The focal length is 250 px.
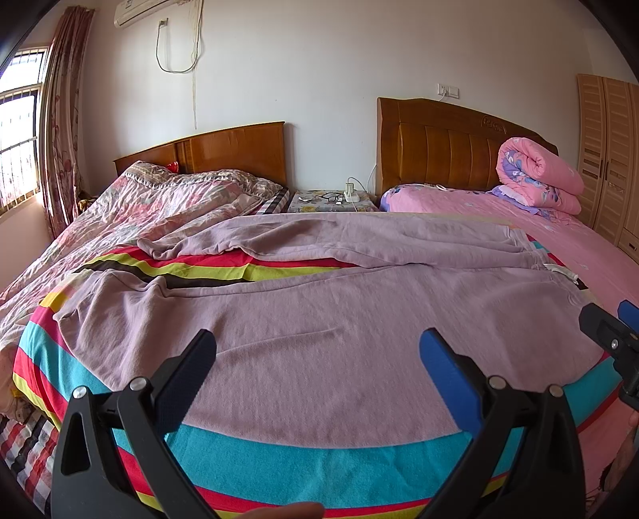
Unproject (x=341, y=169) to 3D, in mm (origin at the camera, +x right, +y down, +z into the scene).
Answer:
(156, -638, 1602)

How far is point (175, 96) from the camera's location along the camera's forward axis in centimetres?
128.4

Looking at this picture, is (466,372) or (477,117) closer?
(466,372)

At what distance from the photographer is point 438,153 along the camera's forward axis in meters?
1.352

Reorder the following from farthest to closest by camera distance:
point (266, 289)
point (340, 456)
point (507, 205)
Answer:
point (507, 205) > point (266, 289) > point (340, 456)

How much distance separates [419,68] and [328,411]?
1916 mm

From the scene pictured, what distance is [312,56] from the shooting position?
1204 mm

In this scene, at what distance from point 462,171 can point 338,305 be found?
1593 mm

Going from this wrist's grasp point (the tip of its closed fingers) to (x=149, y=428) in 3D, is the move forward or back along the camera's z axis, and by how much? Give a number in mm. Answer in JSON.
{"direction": "back", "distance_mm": 88}

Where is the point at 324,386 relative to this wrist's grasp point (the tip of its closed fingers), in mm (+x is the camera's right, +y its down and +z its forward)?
(5, 75, 68)

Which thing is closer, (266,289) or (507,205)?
(266,289)

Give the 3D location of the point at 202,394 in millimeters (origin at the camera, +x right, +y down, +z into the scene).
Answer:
(-106, 120, 182)

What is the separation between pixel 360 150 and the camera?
5.020 ft

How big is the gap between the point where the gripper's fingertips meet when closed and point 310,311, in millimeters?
155

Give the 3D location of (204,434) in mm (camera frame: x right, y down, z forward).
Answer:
(-98, 148, 156)

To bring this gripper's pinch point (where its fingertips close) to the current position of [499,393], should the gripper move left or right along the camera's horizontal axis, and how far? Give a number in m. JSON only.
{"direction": "right", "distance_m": 0.058}

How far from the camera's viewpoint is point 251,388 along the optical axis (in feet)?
0.640

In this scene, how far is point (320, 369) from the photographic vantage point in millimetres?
214

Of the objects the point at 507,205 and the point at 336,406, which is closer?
the point at 336,406

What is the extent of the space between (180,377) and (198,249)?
0.394 metres

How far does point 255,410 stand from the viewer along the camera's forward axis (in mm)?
176

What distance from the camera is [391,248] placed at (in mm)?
365

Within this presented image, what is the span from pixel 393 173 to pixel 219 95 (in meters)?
1.319

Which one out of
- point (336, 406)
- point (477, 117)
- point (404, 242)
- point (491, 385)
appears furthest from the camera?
point (477, 117)

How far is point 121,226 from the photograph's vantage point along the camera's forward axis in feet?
3.538

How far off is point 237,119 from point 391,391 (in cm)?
176.3

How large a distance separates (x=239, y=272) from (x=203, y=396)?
20.5cm
